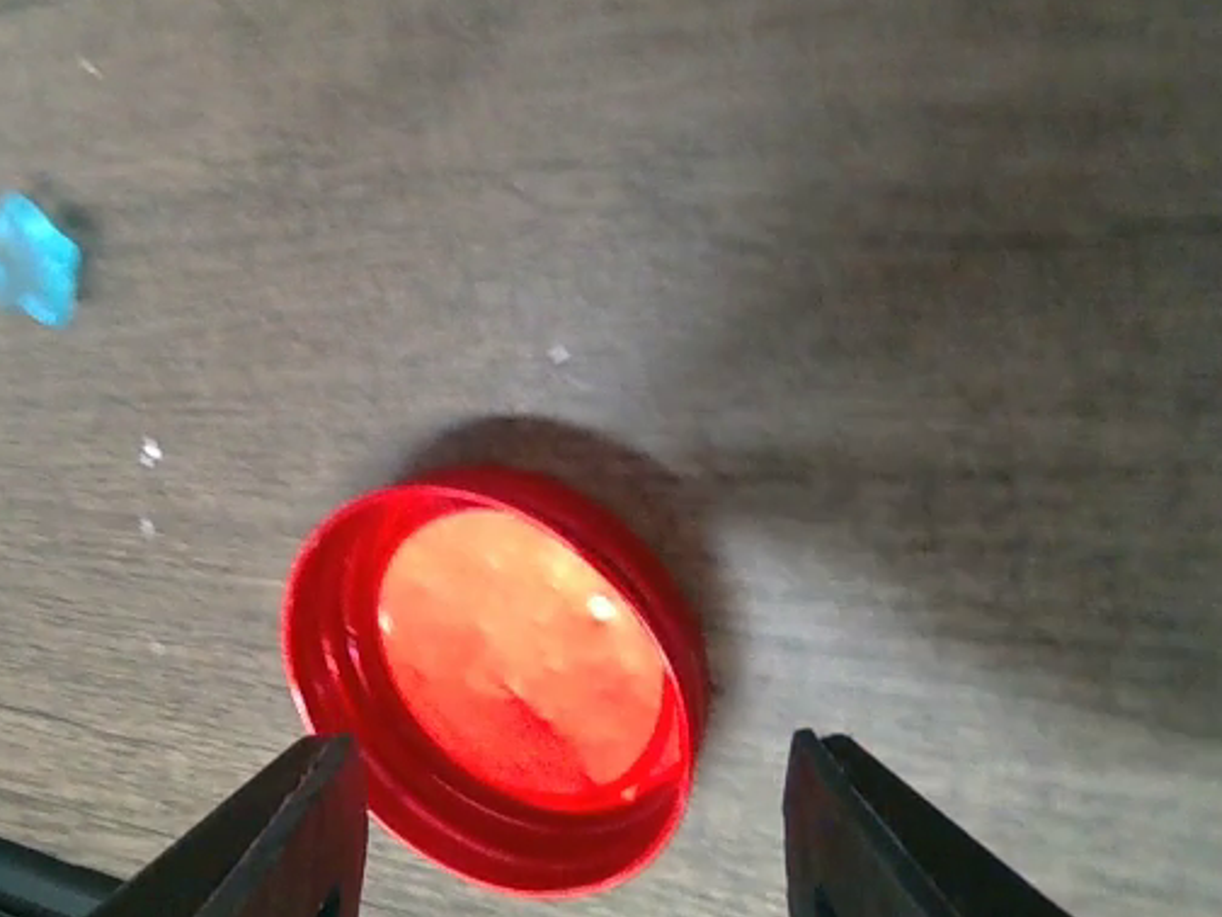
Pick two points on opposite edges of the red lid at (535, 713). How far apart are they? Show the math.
Actual span ≈ 6.2 cm
Edges: (371, 495), (649, 863)
Span in pixels = √((649 - 371)² + (863 - 495)²) = 461 px
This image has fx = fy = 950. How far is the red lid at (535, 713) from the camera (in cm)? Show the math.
Distance from the camera = focal length · actual span / span in pixels = 950 · 6.2 / 461 = 12.8 cm
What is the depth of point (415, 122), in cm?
12.2
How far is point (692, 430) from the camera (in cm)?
11.9
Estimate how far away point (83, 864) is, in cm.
21.8
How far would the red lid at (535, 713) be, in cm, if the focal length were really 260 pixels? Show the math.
Distance from the camera = focal length · actual span / span in pixels = 260 · 6.2 / 461 = 3.5 cm
